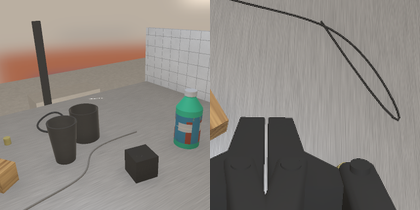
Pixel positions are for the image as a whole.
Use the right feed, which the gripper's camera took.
Q1. Tell me the distance from the viewpoint to point (x=294, y=76). Use cm. A rough figure will do.
A1. Approximately 58 centimeters

Q2. Tell me the distance from the viewpoint to point (x=236, y=55). Use cm. A rough figure will do.
A2. Approximately 57 centimeters

Q3. Tell me the distance from the viewpoint to point (x=404, y=18). Use cm. A rough figure will do.
A3. Approximately 65 centimeters

Q4. Tell me the distance from the viewpoint to point (x=288, y=85). Use cm. A rough figure will do.
A4. Approximately 57 centimeters

Q5. Compute the norm of the vector from point (x=404, y=18) to point (x=288, y=85). Use cm. A rough figure will do.
A5. Approximately 21 centimeters

